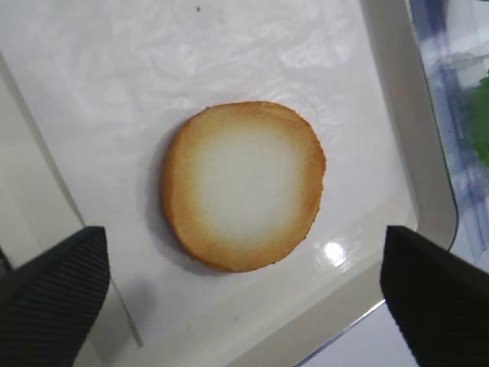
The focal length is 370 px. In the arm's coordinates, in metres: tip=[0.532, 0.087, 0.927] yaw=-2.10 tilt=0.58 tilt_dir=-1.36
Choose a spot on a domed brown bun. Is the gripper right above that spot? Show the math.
Domed brown bun: at (245, 164)
Spot straight below the gripper: (177, 220)
Offset right in the image ≈ 0.040 m
Offset up in the image ≈ 0.029 m
Image right, in the arm's axes = (cos(yaw), sin(yaw)) = (cos(-2.10), sin(-2.10)) = (-0.505, -0.863)
Image up, in the arm's axes = (-sin(yaw), cos(yaw)) = (0.863, -0.505)
Move = offset right · image right + offset up · image up = 0.040 · (-0.505, -0.863) + 0.029 · (0.863, -0.505) = (0.005, -0.049) m
Target = tip + move = (0.532, 0.087) + (0.005, -0.049) = (0.537, 0.038) m
Distance to move = √(0.005² + (-0.049)²) = 0.049 m
Lined up (within 0.02 m)? 0.049 ≥ 0.02, so no
